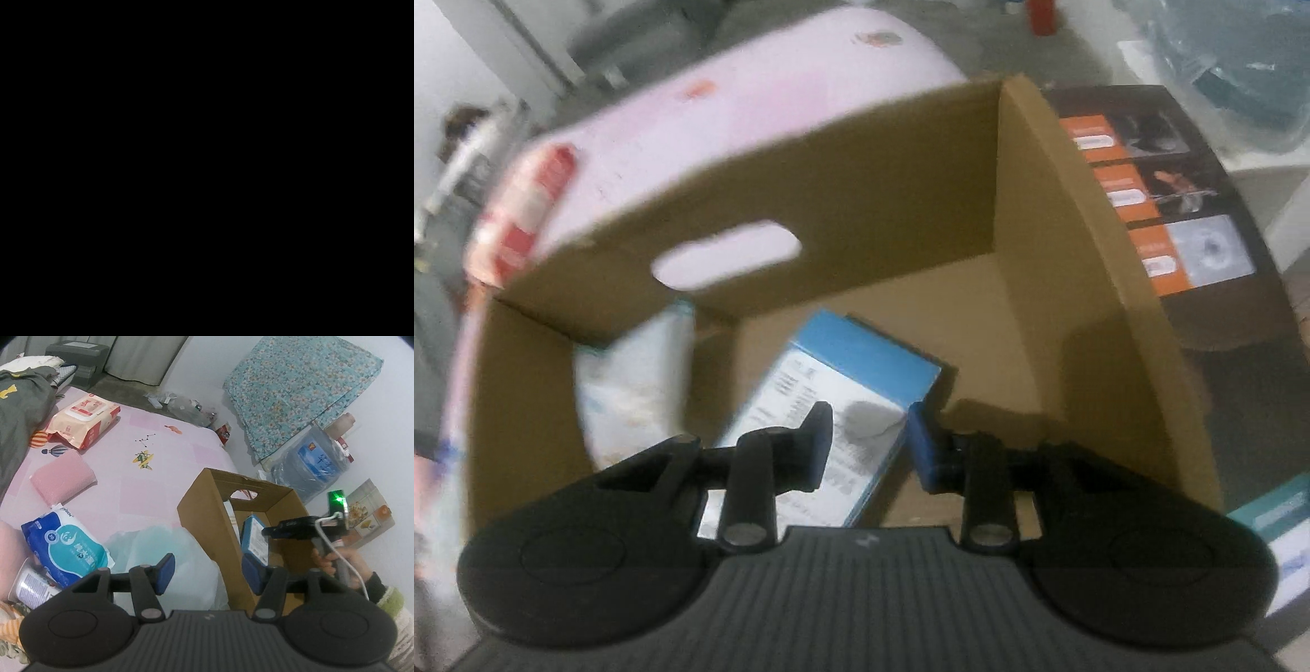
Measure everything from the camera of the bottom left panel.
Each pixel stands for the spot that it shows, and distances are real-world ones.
Input: What's the spatial distance between pixel (175, 484) and pixel (146, 508)? Use a full sentence.
Output: The estimated distance from pixel (146, 508) to pixel (175, 484) is 10.6 cm.
Input: what is distance of the bed at (155, 490) to the camera
Use a full sentence.
Output: Measured from the camera, the bed at (155, 490) is 38.4 cm away.
Input: Between the blue wipes pack at (69, 545) and pixel (170, 448), which is at greater depth? Use a full sentence.
Output: Ranking the blue wipes pack at (69, 545) and pixel (170, 448) by depth, the farther comes out as pixel (170, 448).
Input: How far does the camera sit from pixel (303, 568)? Use a full sentence.
Output: Measured from the camera, pixel (303, 568) is 43.2 cm away.
Input: Find the real distance, not the image one, between pixel (264, 456) and the blue wipes pack at (69, 545). Use a full sentence.
Output: The actual distance between pixel (264, 456) and the blue wipes pack at (69, 545) is close to 129.2 cm.
